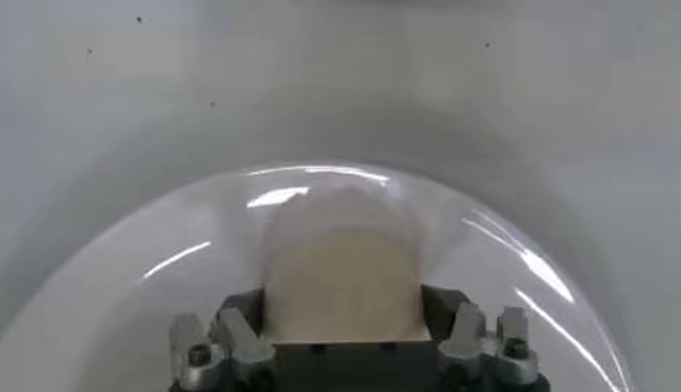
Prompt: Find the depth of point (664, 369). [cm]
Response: 26.8

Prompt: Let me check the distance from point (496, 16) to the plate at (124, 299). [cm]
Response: 25.0

